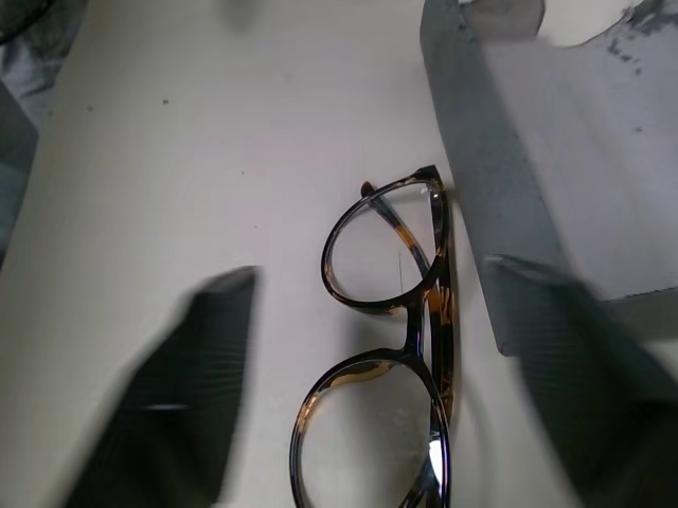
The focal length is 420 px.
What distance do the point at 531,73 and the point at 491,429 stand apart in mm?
164

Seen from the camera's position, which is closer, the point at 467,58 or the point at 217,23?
the point at 467,58

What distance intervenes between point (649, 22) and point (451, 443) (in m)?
0.227

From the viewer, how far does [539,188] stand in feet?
0.376

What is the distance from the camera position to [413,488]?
0.116 meters

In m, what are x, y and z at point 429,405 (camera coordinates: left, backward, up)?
(-0.029, -0.127, -0.047)

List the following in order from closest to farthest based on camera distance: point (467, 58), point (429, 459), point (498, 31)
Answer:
1. point (429, 459)
2. point (467, 58)
3. point (498, 31)

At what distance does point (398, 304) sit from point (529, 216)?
0.166 feet

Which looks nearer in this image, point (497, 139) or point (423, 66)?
point (497, 139)

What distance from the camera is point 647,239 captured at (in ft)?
0.500

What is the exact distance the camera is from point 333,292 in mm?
148

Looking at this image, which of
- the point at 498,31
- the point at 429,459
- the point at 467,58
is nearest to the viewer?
the point at 429,459

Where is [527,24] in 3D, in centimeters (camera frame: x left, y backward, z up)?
(-9.4, -20.5, 11.3)

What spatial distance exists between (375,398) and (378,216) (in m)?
0.070

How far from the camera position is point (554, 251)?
0.108 m

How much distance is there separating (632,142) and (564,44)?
0.072 metres

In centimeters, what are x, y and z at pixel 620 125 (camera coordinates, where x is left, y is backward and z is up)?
(-12.4, -18.0, 5.5)

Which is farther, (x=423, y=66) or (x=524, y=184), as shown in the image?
(x=423, y=66)

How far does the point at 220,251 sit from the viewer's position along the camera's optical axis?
16.0 centimetres

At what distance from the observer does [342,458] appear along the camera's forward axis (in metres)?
0.123

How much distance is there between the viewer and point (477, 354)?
0.135 meters

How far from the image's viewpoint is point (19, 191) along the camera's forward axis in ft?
0.587

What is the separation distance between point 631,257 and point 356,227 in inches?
3.93
